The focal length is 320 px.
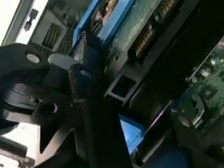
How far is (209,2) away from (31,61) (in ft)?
0.196

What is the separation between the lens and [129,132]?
12.3 centimetres

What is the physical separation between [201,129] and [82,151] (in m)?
0.499

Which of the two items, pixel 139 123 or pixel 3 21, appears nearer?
pixel 139 123

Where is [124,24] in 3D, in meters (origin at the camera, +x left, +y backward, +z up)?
(-0.005, -0.134, 0.025)

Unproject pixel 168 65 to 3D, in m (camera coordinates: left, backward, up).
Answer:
(-0.019, -0.112, 0.006)

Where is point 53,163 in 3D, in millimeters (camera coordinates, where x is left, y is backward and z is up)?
(14, -78, -20)

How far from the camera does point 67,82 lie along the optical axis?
0.115 meters

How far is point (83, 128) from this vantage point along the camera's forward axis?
85 mm

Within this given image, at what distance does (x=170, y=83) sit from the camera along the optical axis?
11.5 cm

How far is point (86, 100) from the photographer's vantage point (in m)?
0.096

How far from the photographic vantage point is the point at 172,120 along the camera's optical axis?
4.74 inches

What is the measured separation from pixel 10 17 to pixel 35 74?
0.197m

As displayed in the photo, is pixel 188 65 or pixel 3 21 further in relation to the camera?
pixel 3 21

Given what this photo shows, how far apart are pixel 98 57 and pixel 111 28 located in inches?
0.63

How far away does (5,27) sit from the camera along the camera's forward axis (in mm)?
289

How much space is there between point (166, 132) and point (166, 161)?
0.013 meters

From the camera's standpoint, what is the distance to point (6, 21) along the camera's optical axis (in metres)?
0.286

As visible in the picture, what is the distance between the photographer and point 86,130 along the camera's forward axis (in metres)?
0.084
